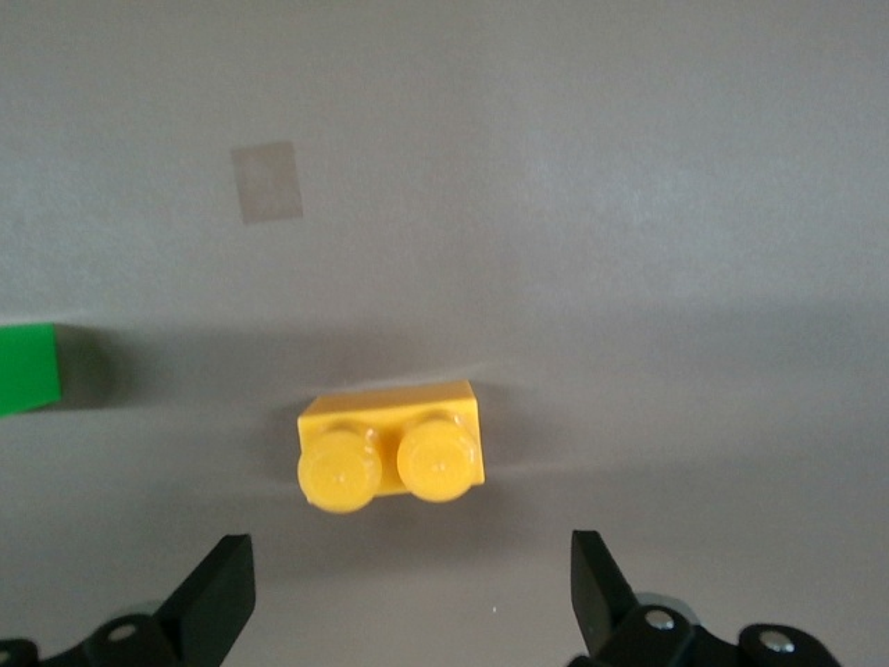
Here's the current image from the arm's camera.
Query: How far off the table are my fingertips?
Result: 61 mm.
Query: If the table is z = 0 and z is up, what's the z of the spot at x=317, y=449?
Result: 50 mm.
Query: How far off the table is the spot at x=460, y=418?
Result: 36 mm.
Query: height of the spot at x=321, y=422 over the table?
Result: 33 mm.
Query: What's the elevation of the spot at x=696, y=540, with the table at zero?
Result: 0 mm.
